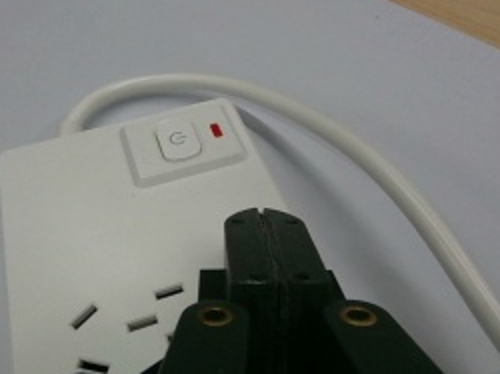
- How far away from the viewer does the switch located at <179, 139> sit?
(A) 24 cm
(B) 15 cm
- B
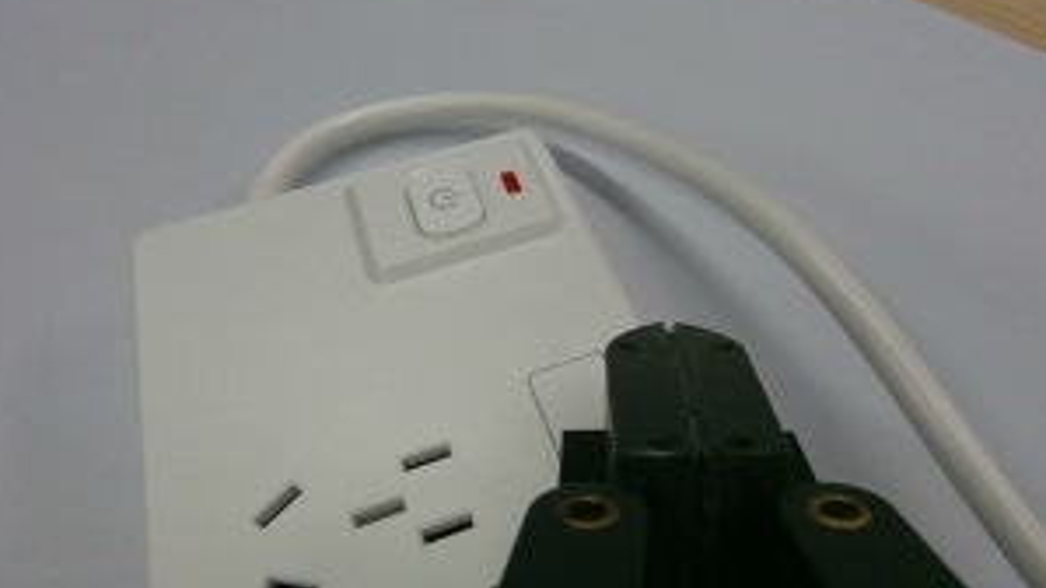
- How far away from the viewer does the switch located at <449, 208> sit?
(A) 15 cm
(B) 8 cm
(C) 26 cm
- A
